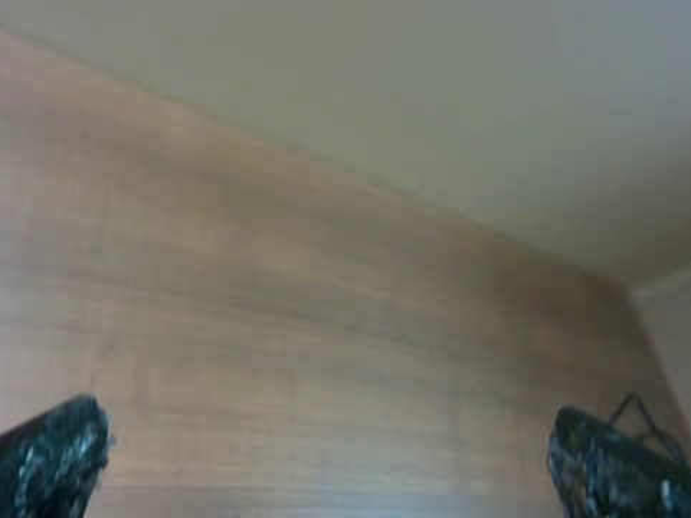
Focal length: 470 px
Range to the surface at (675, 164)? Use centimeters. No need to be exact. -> Approximately 65 cm.
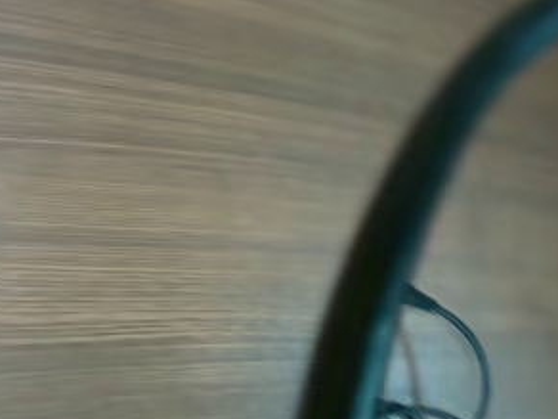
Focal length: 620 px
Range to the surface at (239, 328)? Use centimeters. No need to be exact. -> Approximately 37 cm.
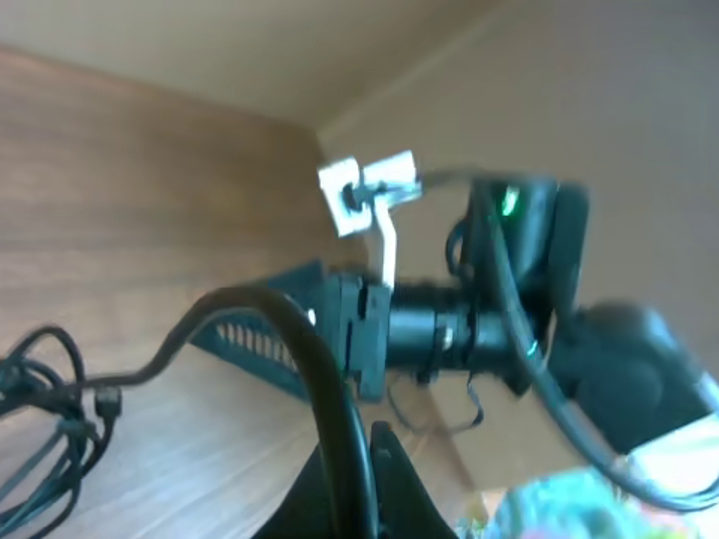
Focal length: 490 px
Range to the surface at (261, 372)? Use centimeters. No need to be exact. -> Approximately 25 cm.
